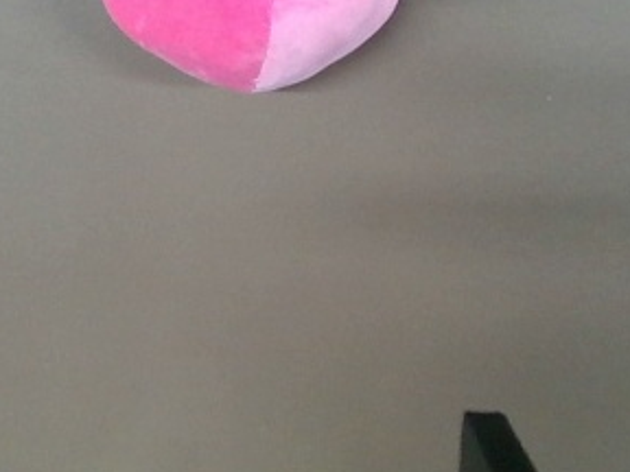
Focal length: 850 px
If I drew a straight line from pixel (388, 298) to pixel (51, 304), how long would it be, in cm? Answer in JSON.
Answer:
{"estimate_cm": 26.0}
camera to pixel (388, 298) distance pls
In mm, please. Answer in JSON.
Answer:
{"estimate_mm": 662}
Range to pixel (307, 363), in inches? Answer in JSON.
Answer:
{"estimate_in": 26.7}
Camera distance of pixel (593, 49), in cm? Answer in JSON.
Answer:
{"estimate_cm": 60.2}
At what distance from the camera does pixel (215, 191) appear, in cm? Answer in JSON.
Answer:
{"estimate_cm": 62.8}
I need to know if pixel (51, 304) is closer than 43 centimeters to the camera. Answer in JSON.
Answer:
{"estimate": false}
